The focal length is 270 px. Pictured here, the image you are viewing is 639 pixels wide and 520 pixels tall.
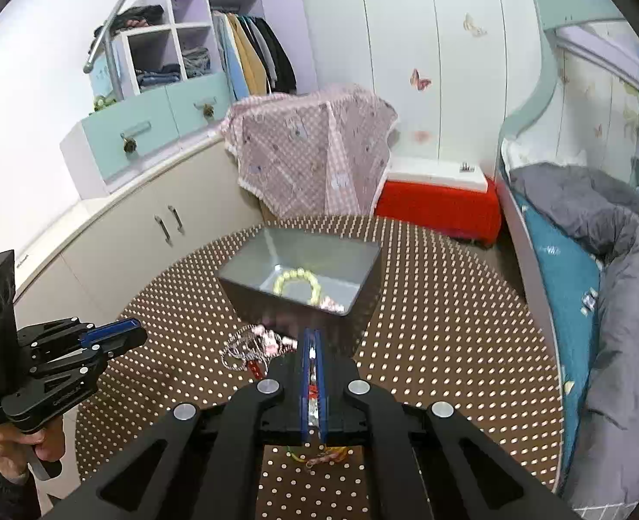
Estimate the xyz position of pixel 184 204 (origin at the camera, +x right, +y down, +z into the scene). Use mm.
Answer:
(-492, -208, 881)

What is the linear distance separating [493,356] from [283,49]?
1.674 meters

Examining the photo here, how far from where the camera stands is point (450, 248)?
13.25 inches

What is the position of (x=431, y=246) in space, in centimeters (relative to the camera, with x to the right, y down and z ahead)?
(15.3, -1.9, 34.5)

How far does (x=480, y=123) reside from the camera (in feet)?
3.936

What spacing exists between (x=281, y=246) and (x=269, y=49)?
1.399 m

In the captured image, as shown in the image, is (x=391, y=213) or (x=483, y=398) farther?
(x=391, y=213)

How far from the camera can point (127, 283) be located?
27.27 inches

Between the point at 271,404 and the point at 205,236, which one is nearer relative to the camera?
the point at 271,404

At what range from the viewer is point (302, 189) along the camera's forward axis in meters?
1.073

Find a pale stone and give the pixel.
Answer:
[311, 385]

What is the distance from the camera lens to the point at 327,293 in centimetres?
30.3

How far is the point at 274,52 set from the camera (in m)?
1.139

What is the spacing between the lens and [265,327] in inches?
10.71

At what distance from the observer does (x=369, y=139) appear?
1.193m

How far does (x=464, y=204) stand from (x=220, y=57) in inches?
55.59

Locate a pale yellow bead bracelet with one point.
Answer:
(298, 285)

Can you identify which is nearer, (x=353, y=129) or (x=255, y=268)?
(x=255, y=268)

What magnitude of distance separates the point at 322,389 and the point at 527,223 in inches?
45.11
